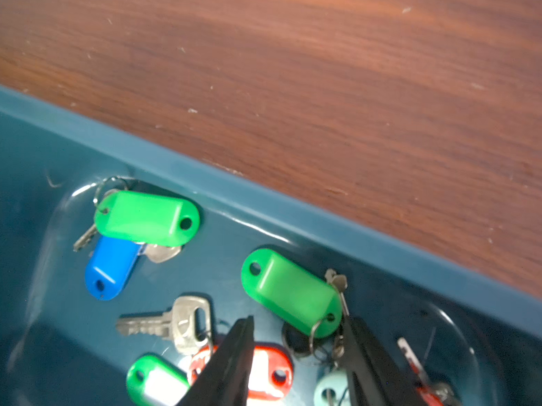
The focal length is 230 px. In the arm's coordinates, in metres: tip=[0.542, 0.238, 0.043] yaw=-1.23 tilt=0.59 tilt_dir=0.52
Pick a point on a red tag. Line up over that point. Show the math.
Red tag: at (270, 379)
Spot straight below the gripper: (290, 322)
Error right in the image ~ -0.010 m
Error up in the image ~ -0.026 m
Image right, in the arm's axes = (cos(yaw), sin(yaw)) = (cos(-1.23), sin(-1.23)) = (0.334, -0.942)
Image up, in the arm's axes = (-sin(yaw), cos(yaw)) = (0.942, 0.334)
Move = error right * image right + error up * image up = -0.010 * (0.334, -0.942) + (-0.026) * (0.942, 0.334) = (-0.028, 0.001) m
Goal = tip + move = (0.542, 0.238) + (-0.028, 0.001) = (0.514, 0.239) m
Length of the move = sqrt((-0.028)**2 + 0.001**2) = 0.028 m
Lined up to begin with (within 0.02 m)? 0.028 >= 0.02, so no
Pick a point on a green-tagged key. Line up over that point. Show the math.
Green-tagged key: at (277, 283)
Spot straight below the gripper: (290, 322)
Error right in the image ~ -0.006 m
Error up in the image ~ 0.016 m
Image right, in the arm's axes = (cos(yaw), sin(yaw)) = (cos(-1.23), sin(-1.23)) = (0.334, -0.942)
Image up, in the arm's axes = (-sin(yaw), cos(yaw)) = (0.942, 0.334)
Move = error right * image right + error up * image up = -0.006 * (0.334, -0.942) + 0.016 * (0.942, 0.334) = (0.013, 0.011) m
Goal = tip + move = (0.542, 0.238) + (0.013, 0.011) = (0.555, 0.249) m
Length of the move = sqrt(0.013**2 + 0.011**2) = 0.017 m
Lined up to begin with (within 0.02 m)? 0.017 < 0.02, so yes
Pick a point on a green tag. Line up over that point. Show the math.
Green tag: at (157, 385)
Spot straight below the gripper: (290, 322)
Error right in the image ~ -0.068 m
Error up in the image ~ -0.033 m
Image right, in the arm's axes = (cos(yaw), sin(yaw)) = (cos(-1.23), sin(-1.23)) = (0.334, -0.942)
Image up, in the arm's axes = (-sin(yaw), cos(yaw)) = (0.942, 0.334)
Move = error right * image right + error up * image up = -0.068 * (0.334, -0.942) + (-0.033) * (0.942, 0.334) = (-0.054, 0.053) m
Goal = tip + move = (0.542, 0.238) + (-0.054, 0.053) = (0.488, 0.291) m
Length of the move = sqrt((-0.054)**2 + 0.053**2) = 0.076 m
Lined up to begin with (within 0.02 m)? 0.076 >= 0.02, so no
